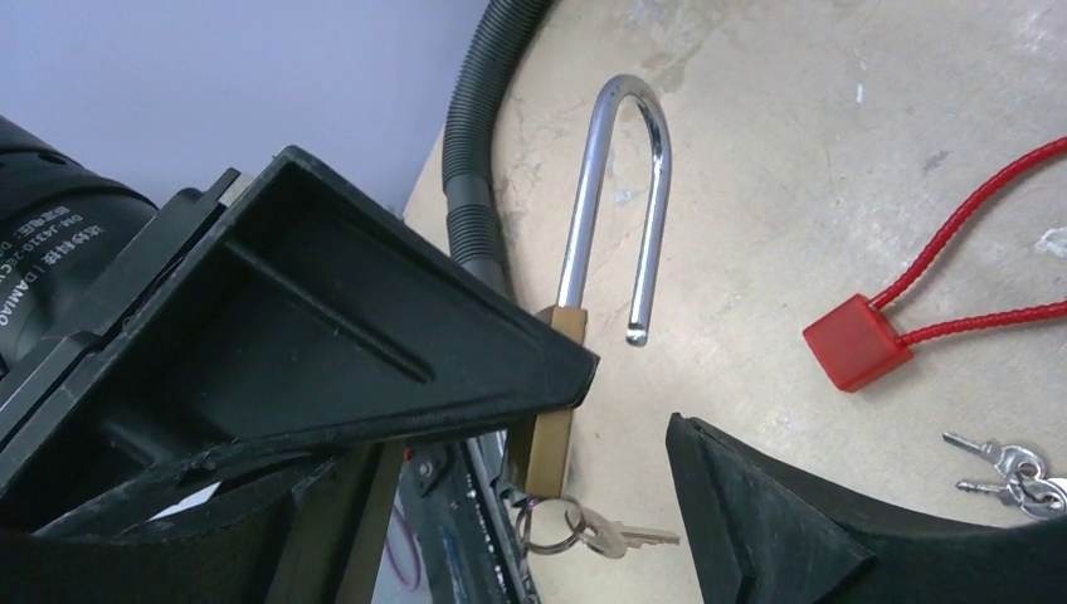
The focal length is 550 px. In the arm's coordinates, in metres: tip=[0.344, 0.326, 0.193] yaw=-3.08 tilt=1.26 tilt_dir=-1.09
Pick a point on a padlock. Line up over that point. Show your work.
Padlock: at (539, 437)
Spot straight below the gripper: (536, 405)
Gap right in the picture ~ 0.018 m
Gap up in the picture ~ -0.008 m
Picture right, in the arm's axes = (cos(yaw), sin(yaw)) = (cos(-3.08), sin(-3.08)) = (-0.998, -0.062)
Picture up, in the arm's axes = (-sin(yaw), cos(yaw)) = (0.062, -0.998)
Move = gap right * picture right + gap up * picture up = 0.018 * (-0.998, -0.062) + (-0.008) * (0.062, -0.998) = (-0.018, 0.007) m
Goal = tip + move = (0.344, 0.326) + (-0.018, 0.007) = (0.326, 0.333) m
Length of the move = sqrt((-0.018)**2 + 0.007**2) = 0.019 m
Lined up before moving (within 0.02 m)? 0.019 < 0.02, so yes
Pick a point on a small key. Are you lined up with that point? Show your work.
Small key: at (1013, 458)
Spot straight below the gripper: (536, 405)
Gap right in the picture ~ 0.064 m
Gap up in the picture ~ -0.016 m
Picture right, in the arm's axes = (cos(yaw), sin(yaw)) = (cos(-3.08), sin(-3.08)) = (-0.998, -0.062)
Picture up, in the arm's axes = (-sin(yaw), cos(yaw)) = (0.062, -0.998)
Move = gap right * picture right + gap up * picture up = 0.064 * (-0.998, -0.062) + (-0.016) * (0.062, -0.998) = (-0.065, 0.012) m
Goal = tip + move = (0.344, 0.326) + (-0.065, 0.012) = (0.279, 0.338) m
Length of the move = sqrt((-0.065)**2 + 0.012**2) = 0.066 m
Lined up (within 0.02 m)? 0.066 >= 0.02, so no
